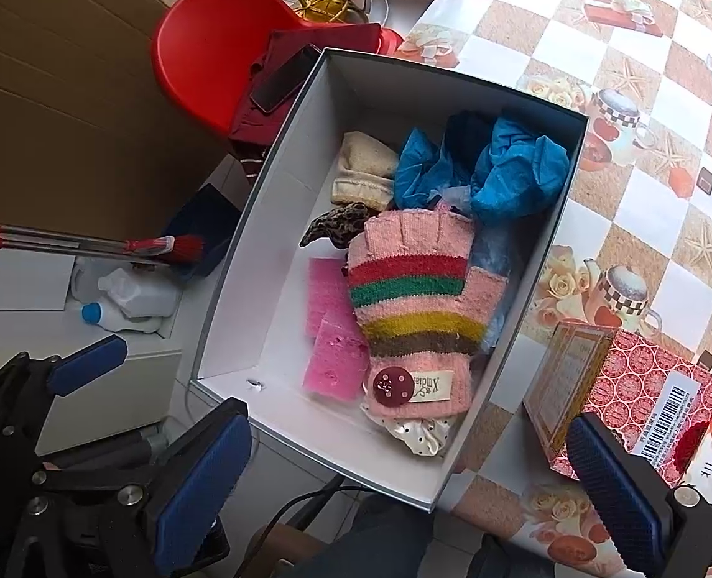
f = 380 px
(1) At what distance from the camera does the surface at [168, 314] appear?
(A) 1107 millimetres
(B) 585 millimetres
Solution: A
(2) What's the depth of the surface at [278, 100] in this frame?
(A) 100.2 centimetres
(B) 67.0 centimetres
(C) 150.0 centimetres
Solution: B
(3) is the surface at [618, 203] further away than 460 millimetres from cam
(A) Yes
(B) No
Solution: B
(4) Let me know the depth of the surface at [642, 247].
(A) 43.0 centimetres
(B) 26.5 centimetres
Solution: B
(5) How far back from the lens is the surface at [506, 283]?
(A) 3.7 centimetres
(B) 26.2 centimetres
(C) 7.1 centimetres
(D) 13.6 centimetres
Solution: B
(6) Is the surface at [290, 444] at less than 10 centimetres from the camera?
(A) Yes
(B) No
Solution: B
